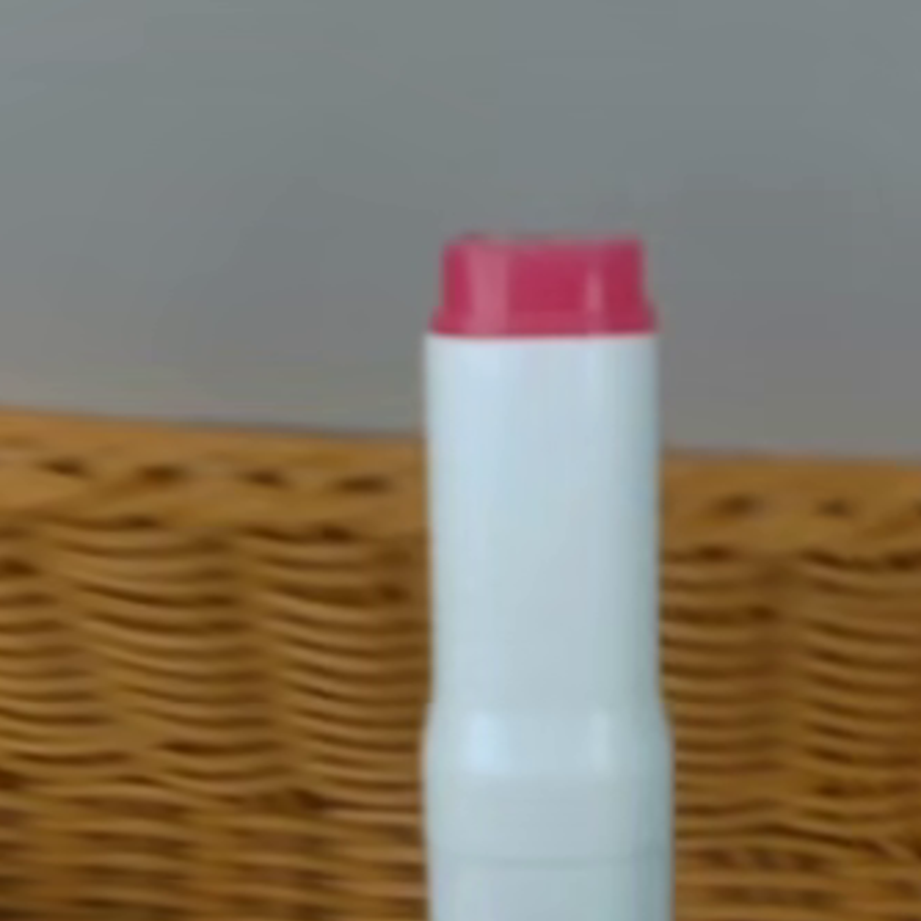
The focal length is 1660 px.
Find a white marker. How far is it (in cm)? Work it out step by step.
Location: (544, 729)
Edge pixels: (426, 778), (671, 778)
Size in the image = 671 − 426 = 245 px
True size ≈ 1.5 cm
Depth = focal length × true size / size in the image = 1660 × 1.5 / 245 = 10.2 cm
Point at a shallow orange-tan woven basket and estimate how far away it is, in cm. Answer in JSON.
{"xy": [37, 699], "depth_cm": 25.4}
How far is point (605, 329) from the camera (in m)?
0.09
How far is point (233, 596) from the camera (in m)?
0.23
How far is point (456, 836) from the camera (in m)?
0.10
